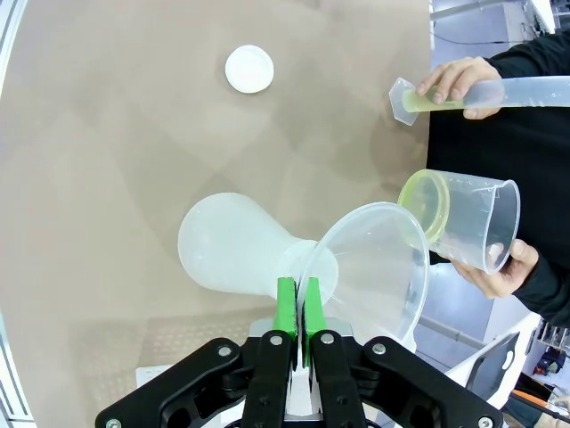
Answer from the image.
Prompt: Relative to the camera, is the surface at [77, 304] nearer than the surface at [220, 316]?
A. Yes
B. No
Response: A

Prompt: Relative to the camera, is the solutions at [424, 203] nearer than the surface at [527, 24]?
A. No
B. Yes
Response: B

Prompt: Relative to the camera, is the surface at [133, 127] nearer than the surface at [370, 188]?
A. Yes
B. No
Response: A

